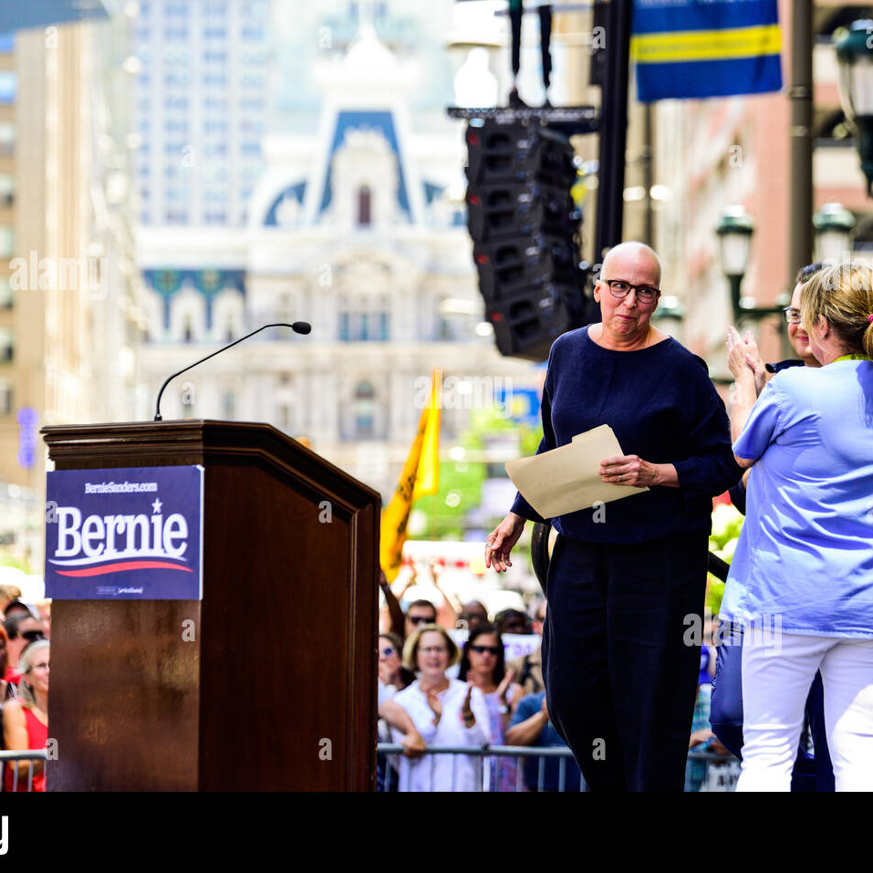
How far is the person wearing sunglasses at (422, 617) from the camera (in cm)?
1078.1
